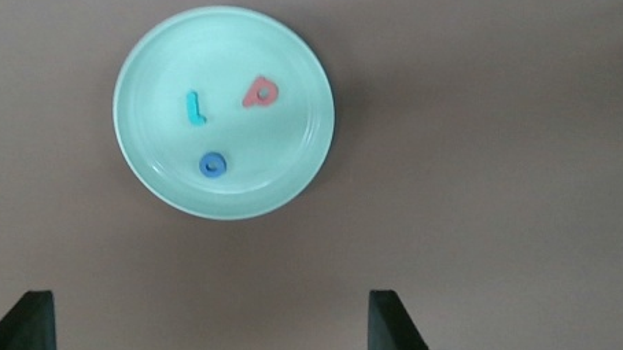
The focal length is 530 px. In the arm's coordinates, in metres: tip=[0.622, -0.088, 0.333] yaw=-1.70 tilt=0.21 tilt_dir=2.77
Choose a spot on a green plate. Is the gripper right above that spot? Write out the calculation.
Green plate: at (228, 48)
Spot straight below the gripper: (254, 63)
Error right in the image ~ -0.023 m
Error up in the image ~ 0.013 m
Image right, in the arm's axes = (cos(yaw), sin(yaw)) = (cos(-1.70), sin(-1.70)) = (-0.129, -0.992)
Image up, in the arm's axes = (-sin(yaw), cos(yaw)) = (0.992, -0.129)
Move = error right * image right + error up * image up = -0.023 * (-0.129, -0.992) + 0.013 * (0.992, -0.129) = (0.016, 0.021) m
Target = tip + move = (0.622, -0.088) + (0.016, 0.021) = (0.638, -0.067) m
Length of the move = sqrt(0.016**2 + 0.021**2) = 0.026 m
Lined up (within 0.02 m)? 0.026 >= 0.02, so no
